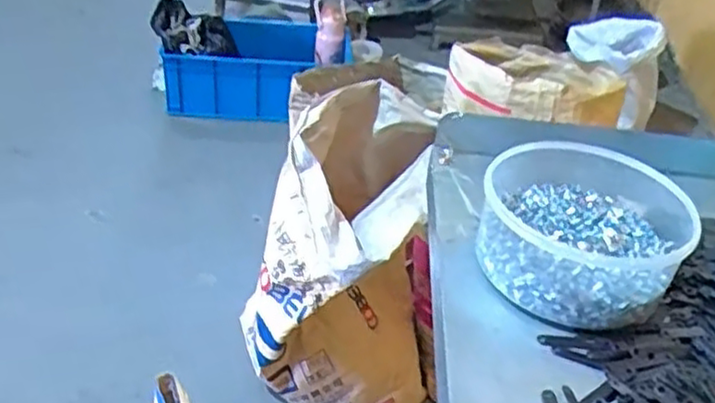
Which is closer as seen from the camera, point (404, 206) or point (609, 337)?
point (609, 337)

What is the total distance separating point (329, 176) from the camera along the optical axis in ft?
4.20

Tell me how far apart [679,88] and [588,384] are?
98.91 inches

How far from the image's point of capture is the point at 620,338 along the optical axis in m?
0.50

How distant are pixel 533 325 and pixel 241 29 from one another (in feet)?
6.70

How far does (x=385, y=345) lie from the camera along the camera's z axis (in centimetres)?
142.8

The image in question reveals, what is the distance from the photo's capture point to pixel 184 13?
7.485 feet

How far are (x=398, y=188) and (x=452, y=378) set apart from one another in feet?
2.46

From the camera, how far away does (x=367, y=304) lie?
140.1cm

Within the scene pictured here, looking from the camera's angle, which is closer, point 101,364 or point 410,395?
point 410,395

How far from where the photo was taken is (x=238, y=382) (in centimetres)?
167.2

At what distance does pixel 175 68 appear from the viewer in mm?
2349

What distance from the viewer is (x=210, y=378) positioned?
1668mm

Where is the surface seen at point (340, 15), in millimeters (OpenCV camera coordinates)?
(-58, -646, 2508)

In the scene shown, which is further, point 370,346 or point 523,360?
point 370,346

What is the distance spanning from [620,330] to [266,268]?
30.39 inches

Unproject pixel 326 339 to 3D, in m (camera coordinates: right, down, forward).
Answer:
(-0.059, 0.262, 1.362)

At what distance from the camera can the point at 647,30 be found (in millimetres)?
2186

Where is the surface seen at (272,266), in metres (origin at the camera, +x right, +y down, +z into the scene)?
(-0.138, 0.107, 1.171)

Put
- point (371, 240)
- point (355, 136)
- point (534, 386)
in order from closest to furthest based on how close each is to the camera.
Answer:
point (534, 386), point (371, 240), point (355, 136)

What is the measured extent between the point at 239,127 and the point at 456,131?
155.5 cm

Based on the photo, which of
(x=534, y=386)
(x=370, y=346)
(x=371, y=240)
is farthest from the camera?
(x=370, y=346)

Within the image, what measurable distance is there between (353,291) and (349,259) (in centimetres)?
31.0
